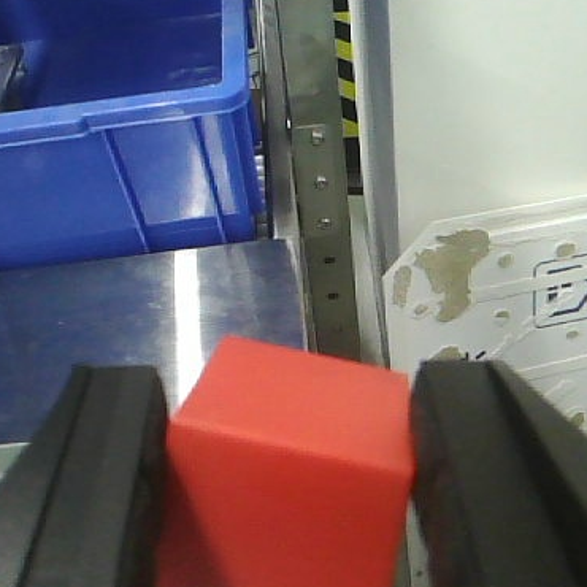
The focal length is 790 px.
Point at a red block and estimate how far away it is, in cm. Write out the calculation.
Pixel: (292, 459)
Opposite edges: (171, 472), (409, 490)
Apparent size = √((409 − 171)² + (490 − 472)²) = 239 px
True size ≈ 2.9 cm
Depth = focal length × true size ÷ apparent size = 790 × 2.9 ÷ 239 = 9.6 cm
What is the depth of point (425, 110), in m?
0.876
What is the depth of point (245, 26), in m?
0.659
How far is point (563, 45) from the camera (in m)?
0.830
